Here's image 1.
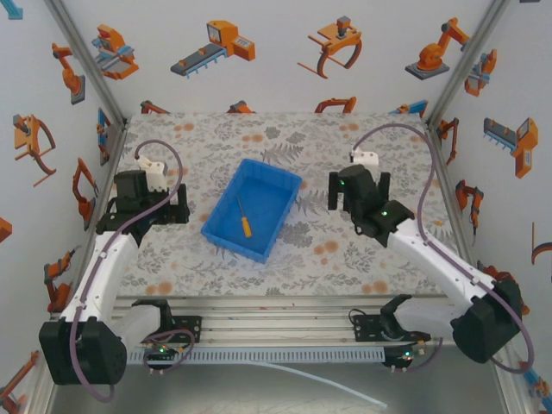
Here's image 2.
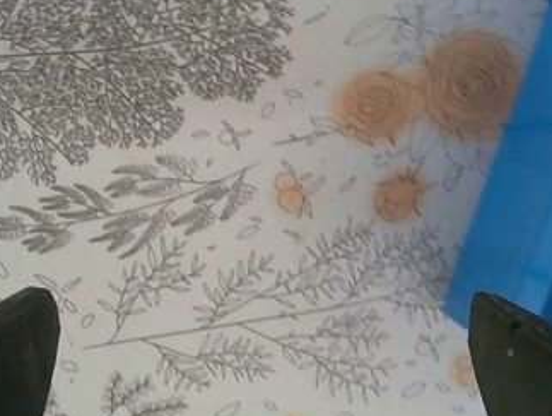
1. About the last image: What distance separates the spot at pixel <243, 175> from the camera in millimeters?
278 millimetres.
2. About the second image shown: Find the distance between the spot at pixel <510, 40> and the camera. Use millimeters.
285 millimetres.
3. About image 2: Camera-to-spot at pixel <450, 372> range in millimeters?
291 millimetres.
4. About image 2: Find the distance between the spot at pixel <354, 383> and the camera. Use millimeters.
288 millimetres.
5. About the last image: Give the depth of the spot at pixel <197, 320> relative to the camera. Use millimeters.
280 millimetres.
